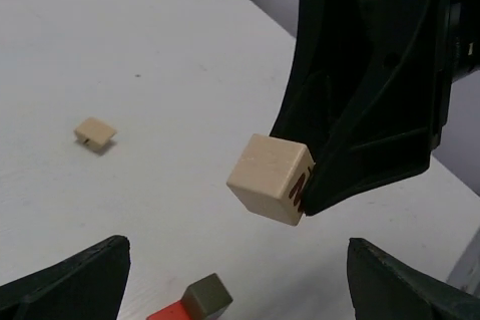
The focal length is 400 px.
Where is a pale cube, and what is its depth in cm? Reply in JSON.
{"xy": [270, 179], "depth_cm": 17.5}
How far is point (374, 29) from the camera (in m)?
0.21
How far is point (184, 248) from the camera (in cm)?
40.5
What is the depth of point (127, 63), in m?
0.55
